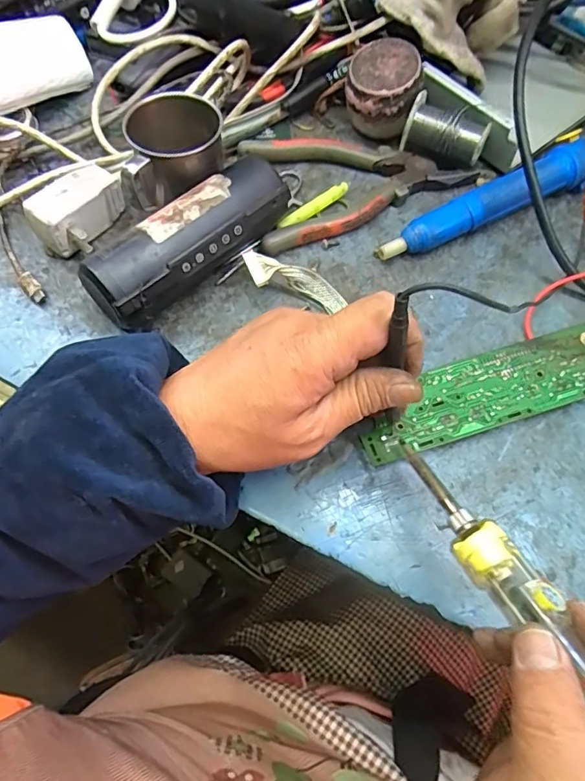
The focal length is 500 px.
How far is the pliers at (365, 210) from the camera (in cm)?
40.6
